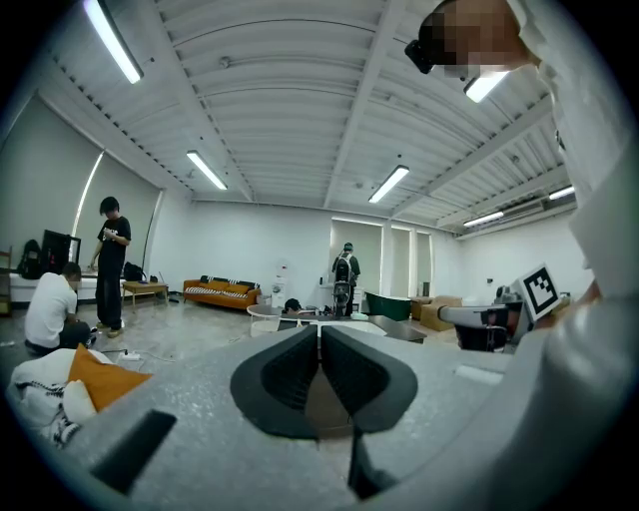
Prompt: Let me know the depth of the spot at <247, 156>. I need it in cm. Return JSON.
Response: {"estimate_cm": 220}

Prompt: Let me know the depth of the spot at <310, 219>. I need it in cm. Return JSON.
Response: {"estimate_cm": 388}

Prompt: Let me know the depth of the spot at <273, 306>. I need it in cm. Return JSON.
Response: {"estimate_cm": 226}

Prompt: Let me know the depth of the spot at <373, 172>. I need it in cm. Return JSON.
Response: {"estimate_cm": 247}

Prompt: Let me know the depth of the spot at <428, 208>. I need it in cm. Return JSON.
Response: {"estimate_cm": 349}

Prompt: Let me know the depth of the spot at <390, 237>. I need it in cm. Return JSON.
Response: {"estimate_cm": 421}

